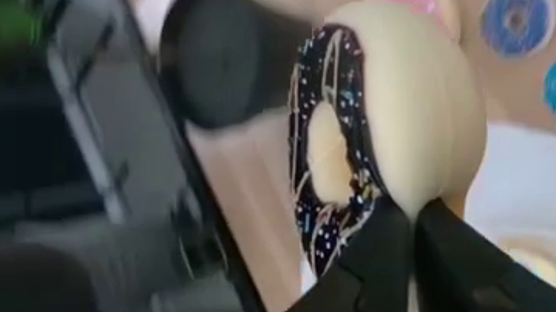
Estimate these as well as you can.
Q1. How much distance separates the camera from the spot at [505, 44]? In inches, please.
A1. ~12.2 in

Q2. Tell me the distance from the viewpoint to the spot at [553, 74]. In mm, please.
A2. ~291 mm

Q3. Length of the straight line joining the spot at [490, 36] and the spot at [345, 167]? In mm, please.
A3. ~253 mm

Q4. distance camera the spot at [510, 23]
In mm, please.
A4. ~305 mm

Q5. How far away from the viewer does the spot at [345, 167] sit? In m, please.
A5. ~0.117 m

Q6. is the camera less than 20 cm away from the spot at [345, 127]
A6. Yes

